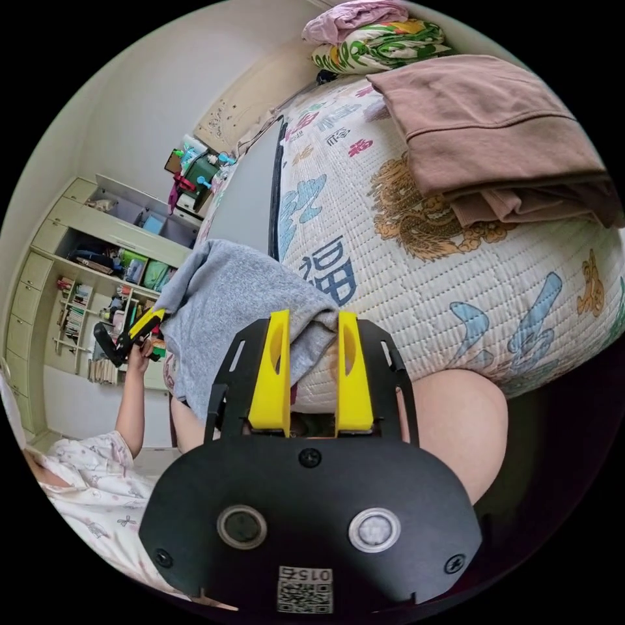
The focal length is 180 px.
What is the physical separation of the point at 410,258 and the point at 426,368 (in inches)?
4.05

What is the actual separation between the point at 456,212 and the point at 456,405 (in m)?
0.172

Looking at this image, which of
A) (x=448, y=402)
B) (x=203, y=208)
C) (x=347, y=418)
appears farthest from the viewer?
(x=203, y=208)

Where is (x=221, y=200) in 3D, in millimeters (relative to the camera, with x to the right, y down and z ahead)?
(-477, -604, 775)

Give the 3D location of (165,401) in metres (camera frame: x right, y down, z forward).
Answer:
(-2.386, 1.357, 2.206)

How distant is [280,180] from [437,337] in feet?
1.498

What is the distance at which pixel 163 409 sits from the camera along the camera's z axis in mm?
2134

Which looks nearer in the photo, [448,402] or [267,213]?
[448,402]

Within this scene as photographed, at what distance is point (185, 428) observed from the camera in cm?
41.9

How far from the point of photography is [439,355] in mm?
137

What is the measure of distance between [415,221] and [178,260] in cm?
308.3

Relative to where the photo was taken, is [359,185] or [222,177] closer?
[359,185]

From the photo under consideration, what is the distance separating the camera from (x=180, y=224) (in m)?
2.396

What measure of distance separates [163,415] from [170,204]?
307.6cm

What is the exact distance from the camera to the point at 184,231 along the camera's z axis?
2529 mm

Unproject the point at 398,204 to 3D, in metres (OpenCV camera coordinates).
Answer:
(0.096, -0.128, 0.172)

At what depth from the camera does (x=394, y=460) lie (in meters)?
0.042

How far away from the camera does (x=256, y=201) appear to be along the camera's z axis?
15.13 inches

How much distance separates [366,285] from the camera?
17.9 cm

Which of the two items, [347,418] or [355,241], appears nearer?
[347,418]

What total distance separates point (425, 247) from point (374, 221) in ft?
0.232

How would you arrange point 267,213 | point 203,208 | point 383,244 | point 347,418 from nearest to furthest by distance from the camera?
1. point 347,418
2. point 383,244
3. point 267,213
4. point 203,208

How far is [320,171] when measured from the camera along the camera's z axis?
284mm
